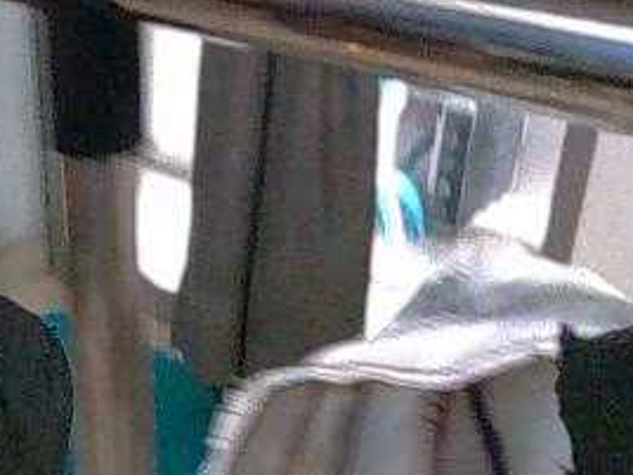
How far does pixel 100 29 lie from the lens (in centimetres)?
24.9

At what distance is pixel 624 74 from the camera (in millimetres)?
170

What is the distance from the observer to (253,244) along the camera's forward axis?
116.2 centimetres

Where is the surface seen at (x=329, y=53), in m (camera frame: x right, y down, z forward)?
(0.003, -0.039, 0.207)

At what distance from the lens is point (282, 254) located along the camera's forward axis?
3.724 feet

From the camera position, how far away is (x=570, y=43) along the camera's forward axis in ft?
0.572

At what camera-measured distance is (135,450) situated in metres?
0.303

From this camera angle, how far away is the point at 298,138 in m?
1.073

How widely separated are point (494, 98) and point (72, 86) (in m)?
0.124

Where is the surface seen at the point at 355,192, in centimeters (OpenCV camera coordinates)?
(4.3, -5.0, 108.3)

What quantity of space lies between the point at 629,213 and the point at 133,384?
560mm

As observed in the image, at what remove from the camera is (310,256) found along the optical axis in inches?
44.28

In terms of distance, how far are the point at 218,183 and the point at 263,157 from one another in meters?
0.067

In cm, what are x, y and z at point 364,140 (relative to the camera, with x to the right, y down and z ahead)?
(5.2, -10.5, 106.3)

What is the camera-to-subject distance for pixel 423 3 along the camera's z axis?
189 mm
